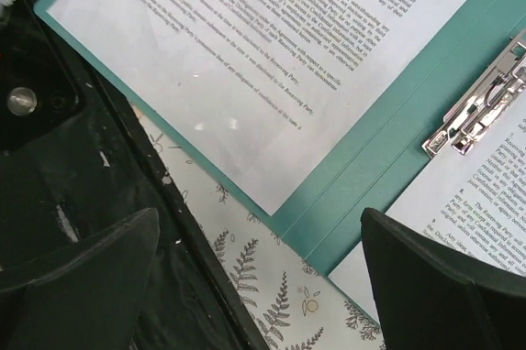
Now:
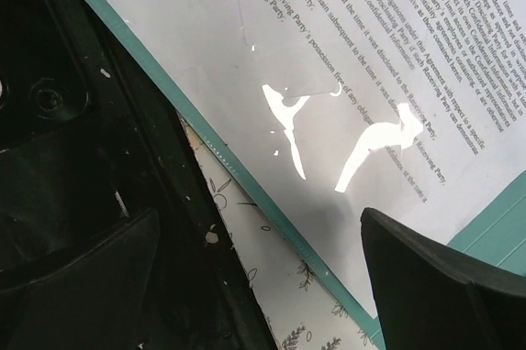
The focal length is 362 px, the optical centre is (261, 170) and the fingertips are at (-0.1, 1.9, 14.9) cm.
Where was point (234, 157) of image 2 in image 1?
[161, 118]
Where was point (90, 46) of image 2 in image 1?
[80, 72]
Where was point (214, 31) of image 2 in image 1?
[140, 48]
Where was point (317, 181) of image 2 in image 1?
[216, 125]
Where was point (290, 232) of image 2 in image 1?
[206, 163]
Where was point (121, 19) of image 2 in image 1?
[92, 54]
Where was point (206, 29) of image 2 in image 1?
[136, 48]
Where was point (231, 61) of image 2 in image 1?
[153, 62]
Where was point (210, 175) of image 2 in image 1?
[149, 132]
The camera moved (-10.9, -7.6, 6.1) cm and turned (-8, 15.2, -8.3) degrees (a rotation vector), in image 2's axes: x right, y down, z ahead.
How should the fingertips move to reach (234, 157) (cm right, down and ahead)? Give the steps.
Same point in image 1: (161, 118)
Lens distortion: small
With the camera's turn undone = (161, 118) rotated by (8, -15.2, 8.3) degrees = (55, 31)
Parallax in x = 55 - 234 = -179 px
Pixels from centre = 55 - 261 = -206 px
Depth = (focal length * move right - pixels from centre * move ahead) / parallax = (362 * (-10.9) - (-206) * 6.1) / (-179) = (-3945.8 - (-1256.6)) / (-179) = -2689.2 / (-179) = 15.0 cm
Right of the camera = (x - centre x) * depth / focal length = (234 - 261) * 15.0 / 362 = -1.1 cm
Down from the camera = (y - centre y) * depth / focal length = (157 - 170) * 15.0 / 362 = -0.5 cm
From the fingertips = (right, down, depth) - fingertips = (-1.1, -0.5, 15.0) - (-0.1, 1.9, 14.9) = (-1.0, -2.4, 0.1) cm
Between the fingers? no
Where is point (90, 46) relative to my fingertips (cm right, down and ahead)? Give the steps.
Same point in image 1: (80, 72)
Lens distortion: small
With the camera's turn undone = (80, 72) rotated by (8, -15.2, 8.3) degrees = (-53, -52)
Parallax in x = -53 - 90 = -143 px
Pixels from centre = -53 - 261 = -314 px
Depth = (focal length * move right - pixels from centre * move ahead) / parallax = (362 * (-10.9) - (-314) * 6.1) / (-143) = (-3945.8 - (-1915.4)) / (-143) = -2030.4 / (-143) = 14.2 cm
Right of the camera ~ -6.8 cm
Down from the camera ~ -5.0 cm
From the fingertips = (right, down, depth) - fingertips = (-6.8, -5.0, 14.2) - (-0.1, 1.9, 14.9) = (-6.7, -6.9, -0.7) cm
Between the fingers? no
